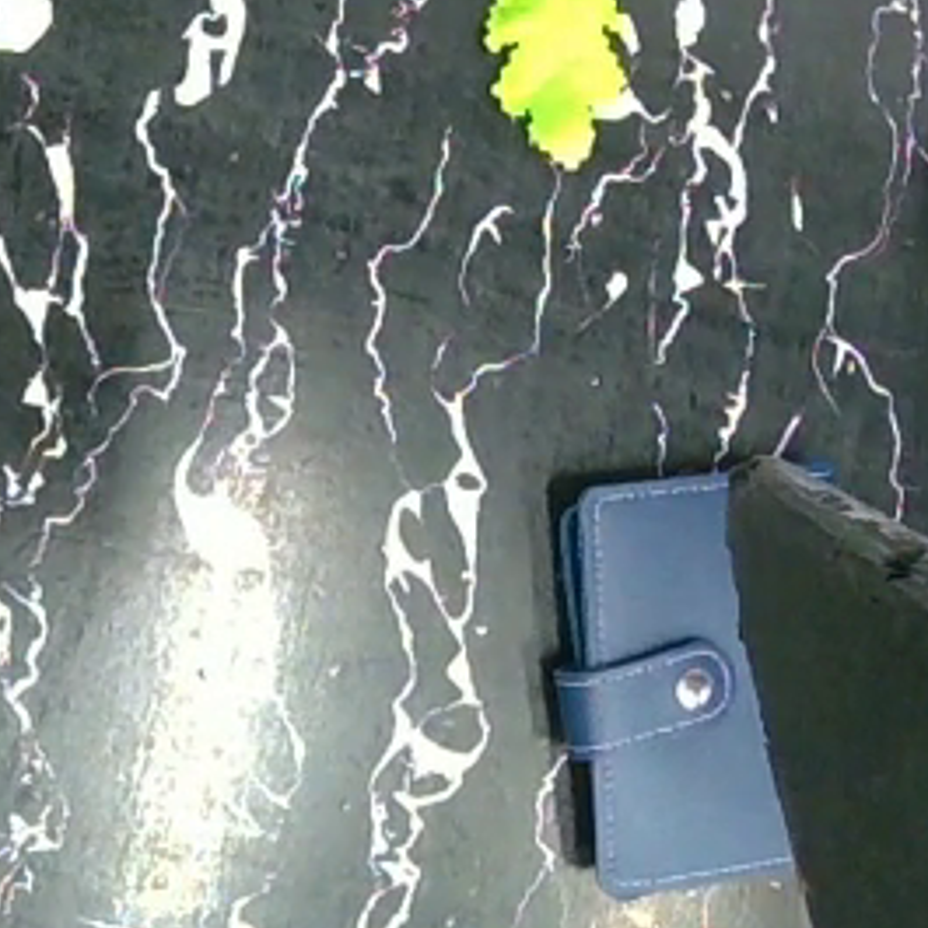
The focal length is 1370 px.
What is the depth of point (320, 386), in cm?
33.8
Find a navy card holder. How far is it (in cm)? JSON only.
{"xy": [653, 691], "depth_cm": 33.8}
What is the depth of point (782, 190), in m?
0.377
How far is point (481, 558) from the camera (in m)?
0.347
